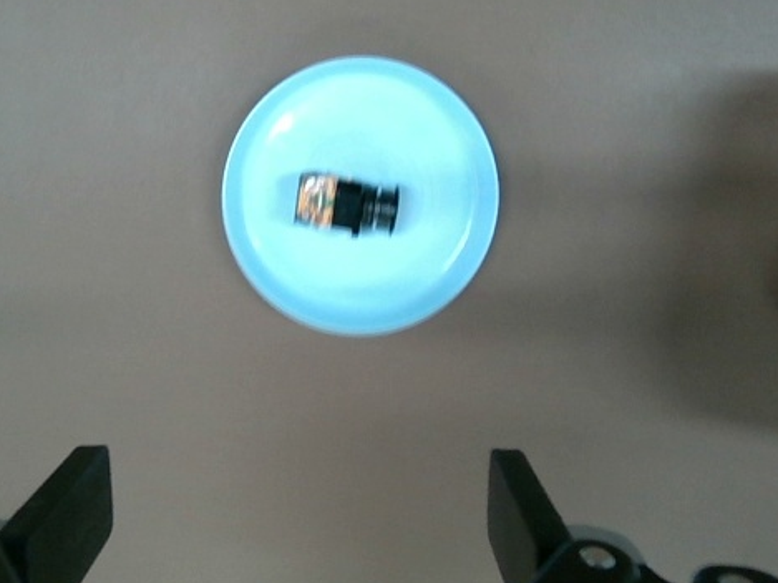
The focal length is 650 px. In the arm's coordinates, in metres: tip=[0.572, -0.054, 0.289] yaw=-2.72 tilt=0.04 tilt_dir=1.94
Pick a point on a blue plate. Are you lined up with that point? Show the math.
Blue plate: pixel (365, 118)
Where the gripper would land: (327, 275)
Error right in the image ≈ 0.029 m
Error up in the image ≈ 0.109 m
Image right, in the arm's axes = (cos(yaw), sin(yaw)) = (cos(-2.72), sin(-2.72)) = (-0.912, -0.409)
Image up, in the arm's axes = (-sin(yaw), cos(yaw)) = (0.409, -0.912)
Move = error right · image right + error up · image up = 0.029 · (-0.912, -0.409) + 0.109 · (0.409, -0.912) = (0.018, -0.111) m
Goal = tip + move = (0.572, -0.054) + (0.018, -0.111) = (0.590, -0.165) m
Length of the move = √(0.018² + (-0.111)²) = 0.112 m
Lined up (within 0.02 m)? 0.112 ≥ 0.02, so no
